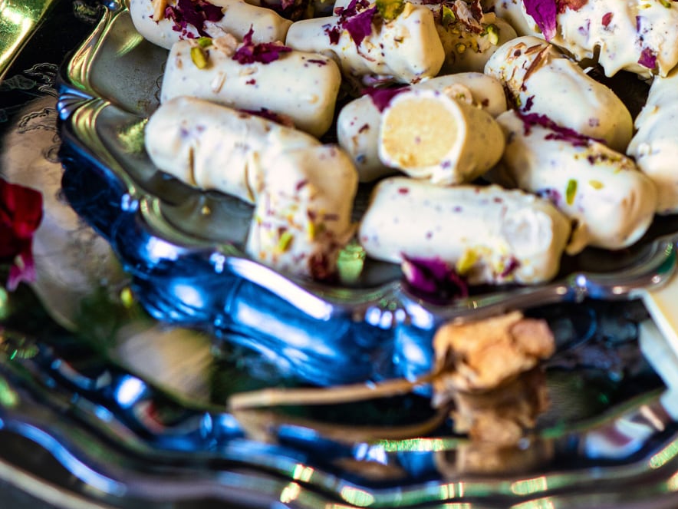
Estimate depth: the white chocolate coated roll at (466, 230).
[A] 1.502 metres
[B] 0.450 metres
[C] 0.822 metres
B
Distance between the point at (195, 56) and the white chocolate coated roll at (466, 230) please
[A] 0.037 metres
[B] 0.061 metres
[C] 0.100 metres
C
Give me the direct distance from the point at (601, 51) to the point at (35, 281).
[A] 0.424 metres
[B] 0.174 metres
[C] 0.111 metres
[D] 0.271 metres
B
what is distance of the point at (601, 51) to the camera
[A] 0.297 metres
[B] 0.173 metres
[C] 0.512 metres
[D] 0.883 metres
C
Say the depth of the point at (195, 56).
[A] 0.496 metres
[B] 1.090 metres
A
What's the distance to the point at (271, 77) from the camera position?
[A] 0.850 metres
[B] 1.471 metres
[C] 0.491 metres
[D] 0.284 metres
C
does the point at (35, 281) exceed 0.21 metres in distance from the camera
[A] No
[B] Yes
B
